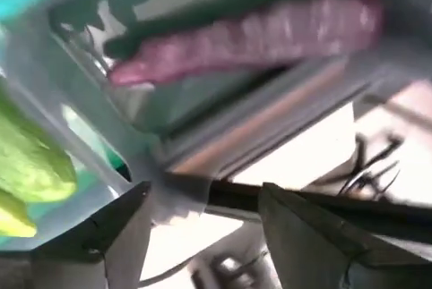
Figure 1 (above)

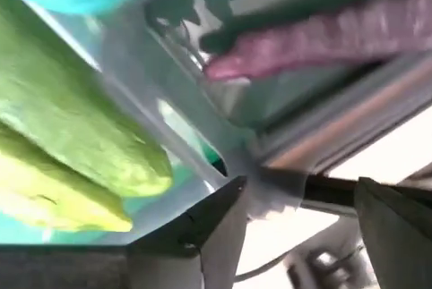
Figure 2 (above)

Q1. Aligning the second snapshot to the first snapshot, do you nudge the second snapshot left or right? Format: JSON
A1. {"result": "left"}

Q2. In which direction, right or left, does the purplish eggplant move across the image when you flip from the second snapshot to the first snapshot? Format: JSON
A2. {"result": "left"}

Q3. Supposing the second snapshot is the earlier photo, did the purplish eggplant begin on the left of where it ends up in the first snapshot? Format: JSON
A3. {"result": "no"}

